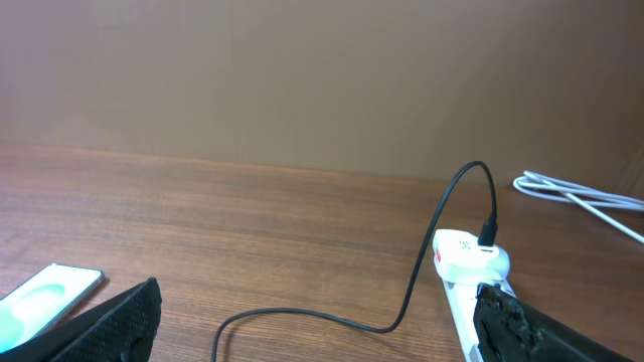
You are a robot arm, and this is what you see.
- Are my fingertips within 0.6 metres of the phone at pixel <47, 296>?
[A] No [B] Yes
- B
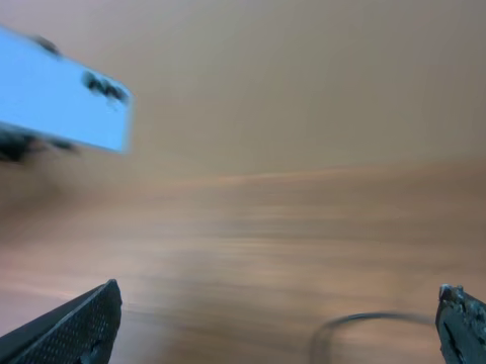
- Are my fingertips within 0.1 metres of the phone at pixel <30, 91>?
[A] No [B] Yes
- A
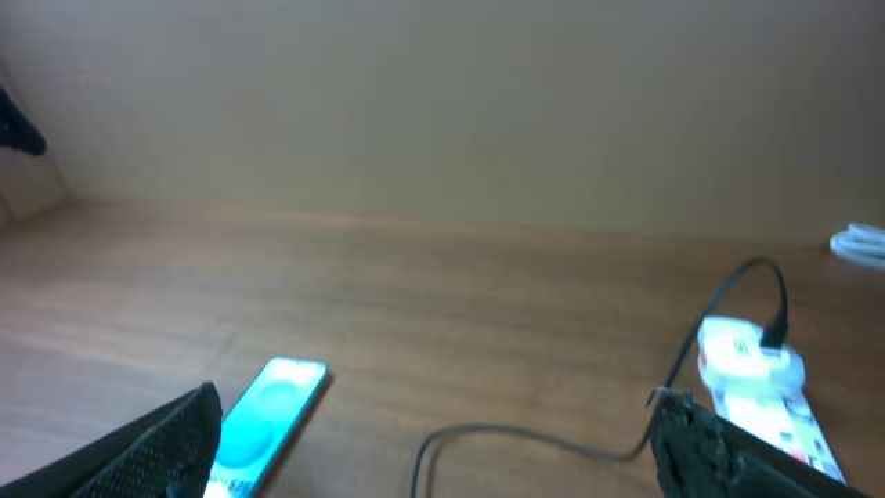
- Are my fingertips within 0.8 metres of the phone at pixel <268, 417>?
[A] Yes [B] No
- A
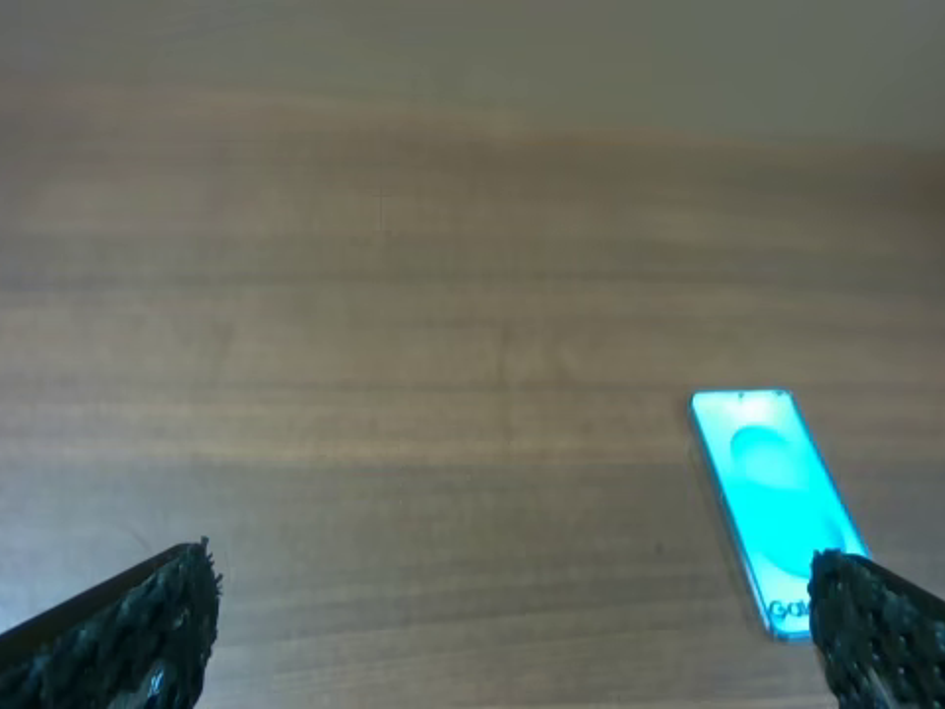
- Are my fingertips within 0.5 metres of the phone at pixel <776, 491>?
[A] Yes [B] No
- A
